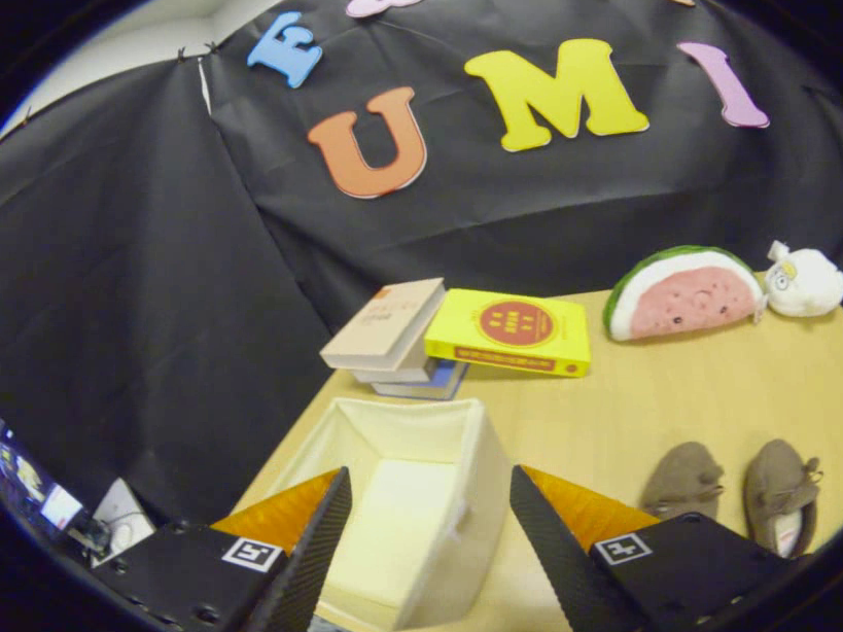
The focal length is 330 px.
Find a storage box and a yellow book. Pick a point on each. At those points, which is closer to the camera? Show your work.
Storage box: at (421, 453), depth ≈ 38.1 cm
Yellow book: at (517, 331), depth ≈ 51.5 cm
Depths: 38.1 < 51.5
Closer to the camera: storage box
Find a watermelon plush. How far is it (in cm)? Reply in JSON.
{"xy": [691, 290], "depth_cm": 41.2}
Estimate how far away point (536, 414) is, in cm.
44.4
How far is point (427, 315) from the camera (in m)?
0.630
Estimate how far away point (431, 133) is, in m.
0.690
